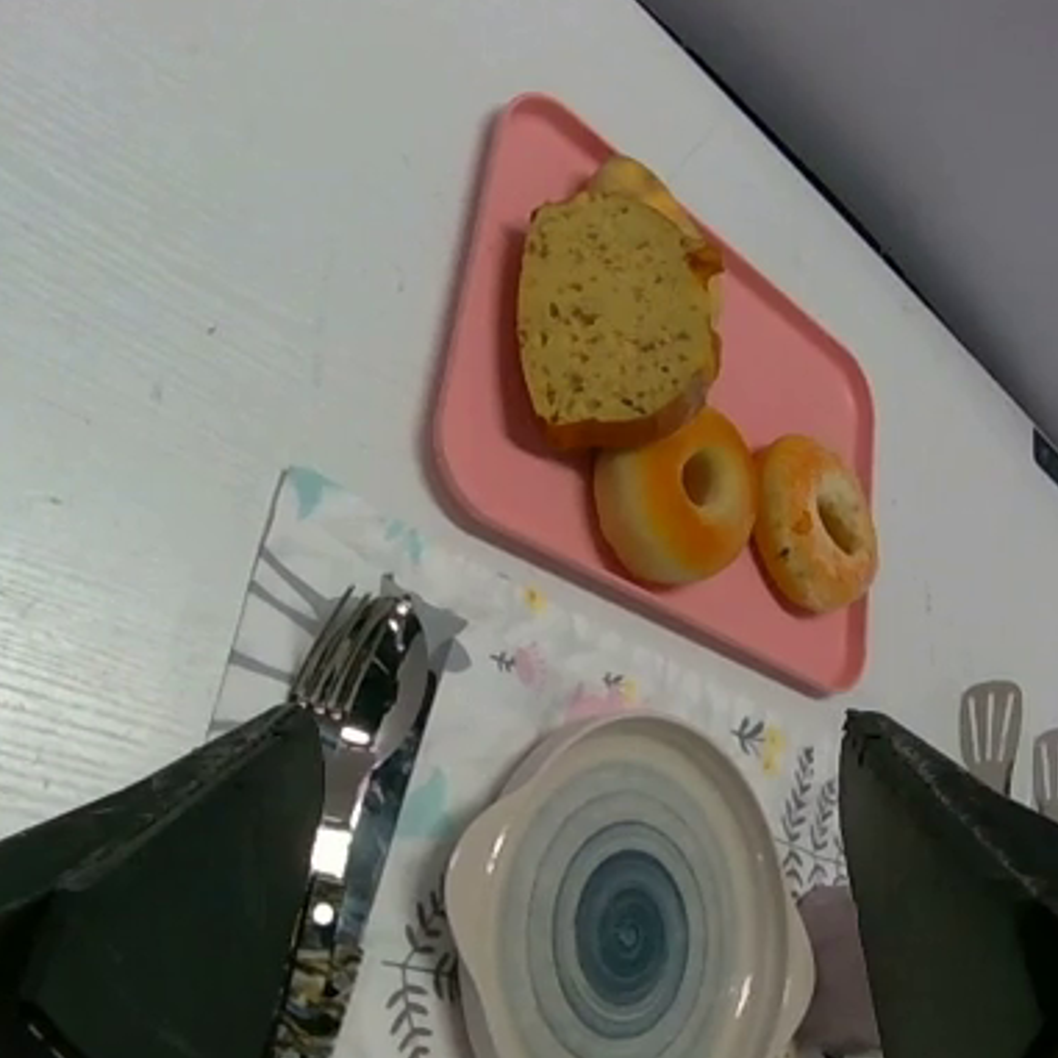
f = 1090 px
Input: Which has the narrower real-world width, the bread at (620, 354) or the plate at (631, 942)?
Output: the bread
Input: quick one: in the image, would the plate at (631, 942) go down or up to get to the bread?
Output: up
Input: The plate at (631, 942) remains still. In the picture, must the tray at (520, 492) travel down or up to get to it?
Output: down
